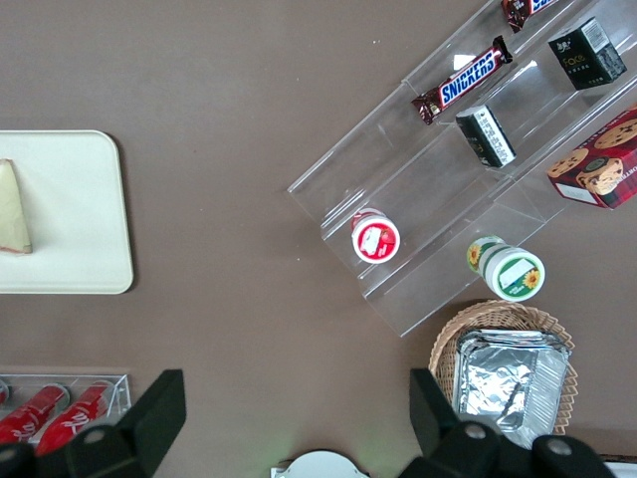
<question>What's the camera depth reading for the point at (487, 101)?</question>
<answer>0.49 m</answer>
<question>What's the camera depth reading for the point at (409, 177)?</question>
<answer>0.59 m</answer>
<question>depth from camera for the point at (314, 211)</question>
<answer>0.61 m</answer>
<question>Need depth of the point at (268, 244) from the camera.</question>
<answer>0.62 m</answer>
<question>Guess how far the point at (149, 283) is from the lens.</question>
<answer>0.65 m</answer>
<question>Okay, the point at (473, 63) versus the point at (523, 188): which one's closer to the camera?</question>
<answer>the point at (473, 63)</answer>
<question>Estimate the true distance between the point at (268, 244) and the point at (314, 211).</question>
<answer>0.09 m</answer>
